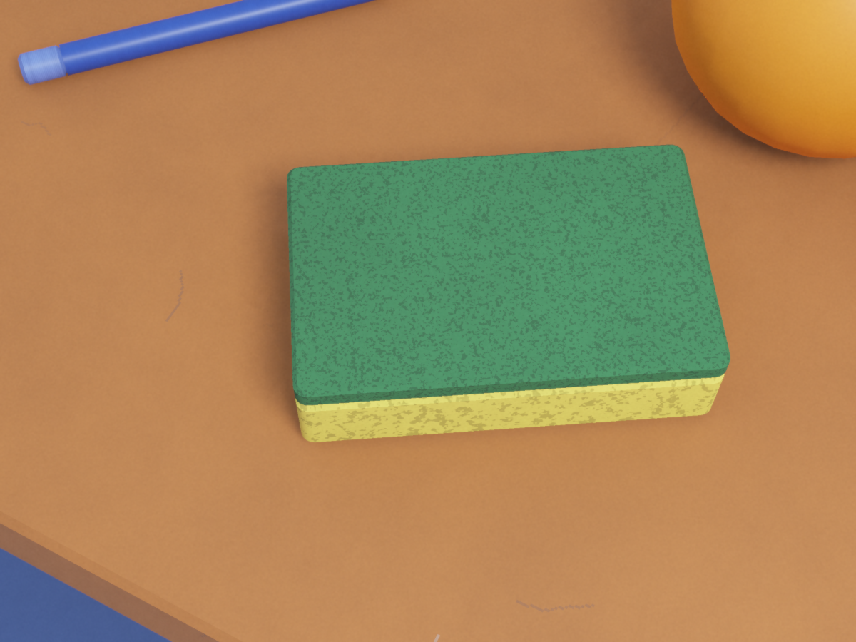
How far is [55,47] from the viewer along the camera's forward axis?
359 millimetres

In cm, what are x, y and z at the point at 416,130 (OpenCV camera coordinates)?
(-0.3, -5.2, 35.5)

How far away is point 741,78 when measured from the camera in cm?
31.2

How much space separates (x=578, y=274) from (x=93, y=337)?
119 millimetres

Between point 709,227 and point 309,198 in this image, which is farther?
point 709,227

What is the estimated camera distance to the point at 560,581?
290mm

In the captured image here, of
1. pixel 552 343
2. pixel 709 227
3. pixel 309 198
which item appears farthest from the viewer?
pixel 709 227

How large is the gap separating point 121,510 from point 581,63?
0.18 metres

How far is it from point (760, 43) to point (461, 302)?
3.62 inches

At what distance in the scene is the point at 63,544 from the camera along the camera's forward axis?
0.29m

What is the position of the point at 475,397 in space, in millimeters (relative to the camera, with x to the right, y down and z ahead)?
(11, 17, 293)

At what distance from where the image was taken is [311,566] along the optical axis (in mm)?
291

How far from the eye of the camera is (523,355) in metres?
0.29

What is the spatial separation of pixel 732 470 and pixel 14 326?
6.96 inches

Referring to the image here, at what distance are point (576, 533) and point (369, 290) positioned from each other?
7.2cm

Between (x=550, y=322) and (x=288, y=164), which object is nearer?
(x=550, y=322)

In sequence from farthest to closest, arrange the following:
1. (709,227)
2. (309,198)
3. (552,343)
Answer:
(709,227)
(309,198)
(552,343)

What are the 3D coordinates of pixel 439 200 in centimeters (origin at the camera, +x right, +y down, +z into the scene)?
(0.3, -2.9, 31.1)

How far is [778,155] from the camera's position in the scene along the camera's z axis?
0.35 m

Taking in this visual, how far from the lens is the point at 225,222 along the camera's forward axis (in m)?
0.34

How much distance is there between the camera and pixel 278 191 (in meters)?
0.34

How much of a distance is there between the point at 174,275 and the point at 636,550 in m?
0.13

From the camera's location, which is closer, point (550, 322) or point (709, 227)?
point (550, 322)
